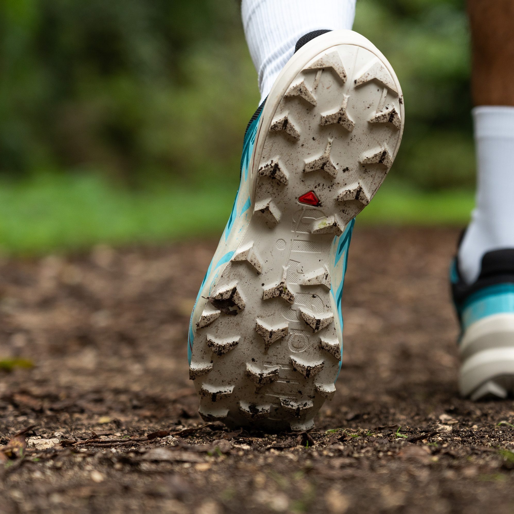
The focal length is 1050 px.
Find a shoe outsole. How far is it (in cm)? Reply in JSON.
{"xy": [297, 234], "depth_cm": 70.6}
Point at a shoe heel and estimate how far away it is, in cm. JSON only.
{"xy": [513, 357], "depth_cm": 82.2}
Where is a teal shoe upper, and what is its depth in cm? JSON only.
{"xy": [512, 296], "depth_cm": 84.1}
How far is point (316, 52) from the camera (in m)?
0.675
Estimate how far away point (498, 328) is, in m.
0.830
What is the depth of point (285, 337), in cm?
70.3
